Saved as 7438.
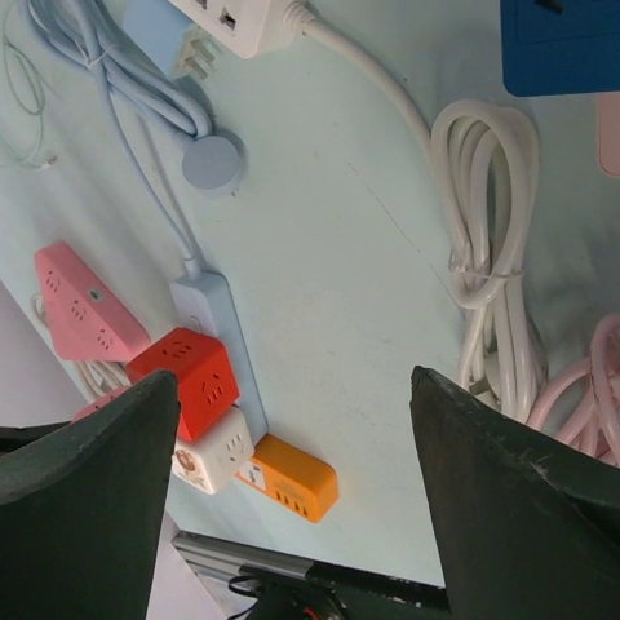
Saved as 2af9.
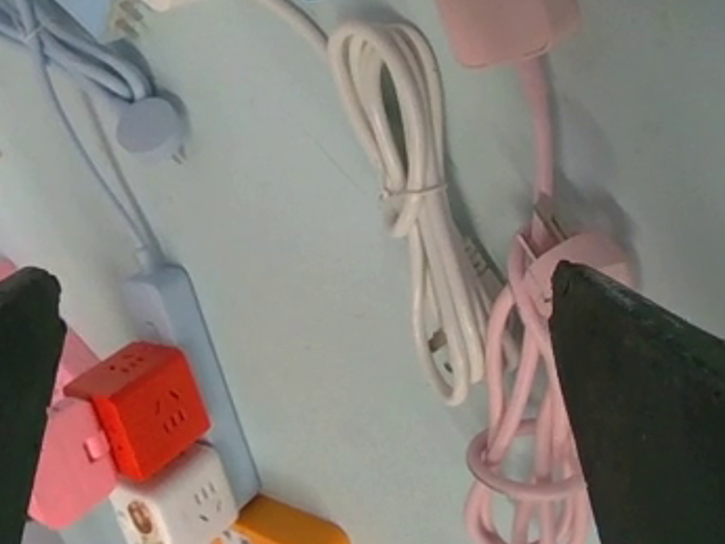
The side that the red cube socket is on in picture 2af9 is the left.
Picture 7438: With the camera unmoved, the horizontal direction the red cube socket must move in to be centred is right.
